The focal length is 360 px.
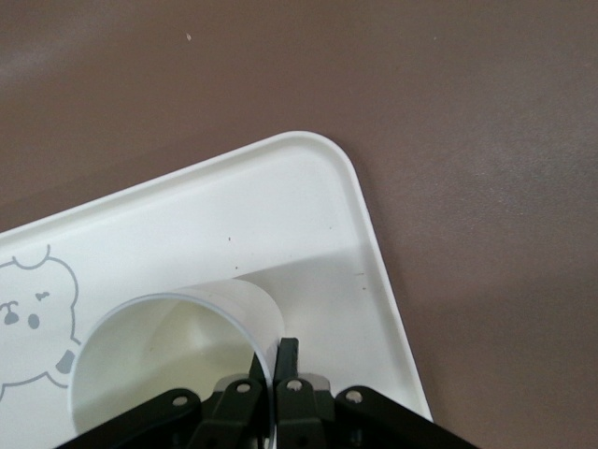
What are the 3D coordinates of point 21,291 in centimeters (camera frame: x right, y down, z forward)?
(-18.1, 4.2, 23.1)

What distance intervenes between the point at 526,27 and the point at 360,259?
15.3cm

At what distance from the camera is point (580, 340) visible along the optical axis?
183 mm

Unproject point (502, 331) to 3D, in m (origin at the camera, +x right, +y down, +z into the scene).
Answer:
(0.106, 0.055, 0.189)

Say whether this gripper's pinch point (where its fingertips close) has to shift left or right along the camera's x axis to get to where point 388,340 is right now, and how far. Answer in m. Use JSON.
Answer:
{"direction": "right", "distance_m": 0.058}

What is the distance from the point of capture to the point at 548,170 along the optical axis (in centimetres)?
18.8

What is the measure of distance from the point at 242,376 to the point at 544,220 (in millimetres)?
169

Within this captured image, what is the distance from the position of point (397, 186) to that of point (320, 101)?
6.6 centimetres

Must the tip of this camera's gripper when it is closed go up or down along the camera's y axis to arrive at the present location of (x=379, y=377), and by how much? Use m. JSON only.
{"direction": "down", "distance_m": 0.022}

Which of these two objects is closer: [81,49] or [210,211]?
[210,211]

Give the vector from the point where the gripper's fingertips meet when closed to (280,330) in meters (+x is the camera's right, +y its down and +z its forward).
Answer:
(0.000, -0.006, 0.021)

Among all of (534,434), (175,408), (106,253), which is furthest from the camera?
(106,253)

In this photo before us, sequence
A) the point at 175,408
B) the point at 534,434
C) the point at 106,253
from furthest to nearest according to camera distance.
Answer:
the point at 106,253
the point at 534,434
the point at 175,408

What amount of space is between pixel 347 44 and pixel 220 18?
0.079 metres

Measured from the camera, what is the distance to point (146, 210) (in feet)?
0.716

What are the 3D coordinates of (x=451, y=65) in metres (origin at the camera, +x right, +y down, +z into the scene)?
(0.083, -0.088, 0.197)

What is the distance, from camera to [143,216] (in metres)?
0.218

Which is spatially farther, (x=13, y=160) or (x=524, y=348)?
(x=13, y=160)

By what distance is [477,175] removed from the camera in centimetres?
19.3

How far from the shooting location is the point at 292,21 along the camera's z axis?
8.33 inches

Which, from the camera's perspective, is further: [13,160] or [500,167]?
[13,160]

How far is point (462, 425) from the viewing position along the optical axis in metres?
0.190

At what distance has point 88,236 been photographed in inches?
8.82

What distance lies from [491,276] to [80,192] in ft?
0.819

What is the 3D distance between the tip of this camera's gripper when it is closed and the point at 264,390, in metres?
0.039

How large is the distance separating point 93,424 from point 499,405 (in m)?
0.190

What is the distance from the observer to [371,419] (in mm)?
98
